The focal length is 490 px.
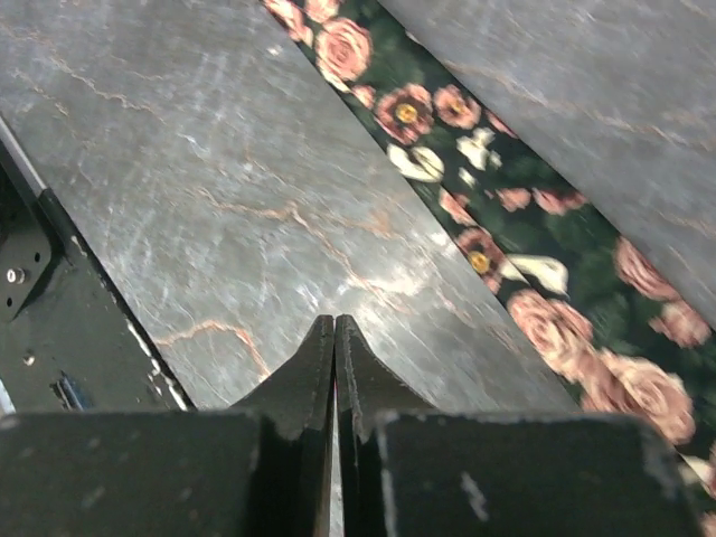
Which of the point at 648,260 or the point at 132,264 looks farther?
the point at 132,264

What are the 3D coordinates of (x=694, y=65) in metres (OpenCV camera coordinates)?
(0.112, -0.068, 0.164)

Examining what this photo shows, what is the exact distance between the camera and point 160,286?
0.261 meters

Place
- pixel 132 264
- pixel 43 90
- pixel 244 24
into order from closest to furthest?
pixel 244 24, pixel 132 264, pixel 43 90

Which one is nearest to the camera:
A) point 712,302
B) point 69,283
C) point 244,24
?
point 712,302

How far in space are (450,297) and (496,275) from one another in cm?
2.1

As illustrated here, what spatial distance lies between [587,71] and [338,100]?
0.102 meters

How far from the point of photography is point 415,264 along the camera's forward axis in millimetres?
201

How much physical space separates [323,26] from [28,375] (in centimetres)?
27.6

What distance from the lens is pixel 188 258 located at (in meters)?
0.254

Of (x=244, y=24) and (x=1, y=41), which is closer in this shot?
(x=244, y=24)

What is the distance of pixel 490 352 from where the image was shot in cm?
18.6

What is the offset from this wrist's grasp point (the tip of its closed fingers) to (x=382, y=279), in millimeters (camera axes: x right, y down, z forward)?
(17, -13, 57)

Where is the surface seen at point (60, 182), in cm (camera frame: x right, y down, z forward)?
(-19.2, -5.5, 30.4)

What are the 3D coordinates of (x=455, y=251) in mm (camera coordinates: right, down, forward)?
(39, -7, 194)

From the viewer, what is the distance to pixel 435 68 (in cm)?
19.1

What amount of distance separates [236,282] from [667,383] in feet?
0.597

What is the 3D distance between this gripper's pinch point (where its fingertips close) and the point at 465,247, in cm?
6.7

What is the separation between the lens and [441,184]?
0.190 m

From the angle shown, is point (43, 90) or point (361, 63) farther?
point (43, 90)

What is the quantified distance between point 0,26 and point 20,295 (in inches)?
8.18

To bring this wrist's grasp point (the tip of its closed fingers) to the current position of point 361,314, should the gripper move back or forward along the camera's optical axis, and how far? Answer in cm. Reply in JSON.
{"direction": "forward", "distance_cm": 6.1}

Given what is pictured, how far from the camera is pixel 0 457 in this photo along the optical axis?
31 millimetres

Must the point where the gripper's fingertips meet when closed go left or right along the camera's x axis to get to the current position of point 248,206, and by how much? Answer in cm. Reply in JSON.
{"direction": "left", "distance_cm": 4.7}

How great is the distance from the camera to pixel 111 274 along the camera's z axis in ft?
0.914

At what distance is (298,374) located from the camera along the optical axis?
0.095m

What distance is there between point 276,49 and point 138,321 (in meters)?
0.165
